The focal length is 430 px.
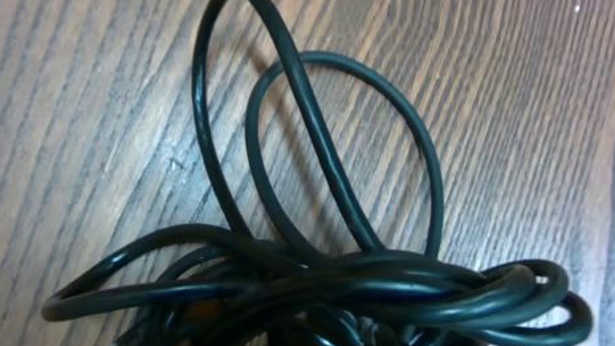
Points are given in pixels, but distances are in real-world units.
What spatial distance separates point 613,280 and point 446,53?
10.0cm

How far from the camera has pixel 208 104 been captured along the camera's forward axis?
0.483ft

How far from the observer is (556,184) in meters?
0.16

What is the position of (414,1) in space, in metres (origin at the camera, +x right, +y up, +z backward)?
(0.039, 0.063, -0.164)

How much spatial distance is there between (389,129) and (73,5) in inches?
4.66

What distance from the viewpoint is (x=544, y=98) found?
166 millimetres

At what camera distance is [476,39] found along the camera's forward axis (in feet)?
0.54

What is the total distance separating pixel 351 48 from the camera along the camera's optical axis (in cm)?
15.8

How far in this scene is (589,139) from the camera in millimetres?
166

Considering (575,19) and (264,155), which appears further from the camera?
(575,19)

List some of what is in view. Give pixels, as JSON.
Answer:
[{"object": "cables", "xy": [337, 268]}]

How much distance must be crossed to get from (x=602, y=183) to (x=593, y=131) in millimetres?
19

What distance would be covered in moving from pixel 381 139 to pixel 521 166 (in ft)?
0.17

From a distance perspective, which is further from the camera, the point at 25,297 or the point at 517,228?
the point at 517,228

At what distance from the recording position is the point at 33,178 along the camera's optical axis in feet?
0.44

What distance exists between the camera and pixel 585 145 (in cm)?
16.6

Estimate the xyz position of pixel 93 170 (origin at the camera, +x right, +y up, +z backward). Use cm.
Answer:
(-7.2, 0.1, -13.8)
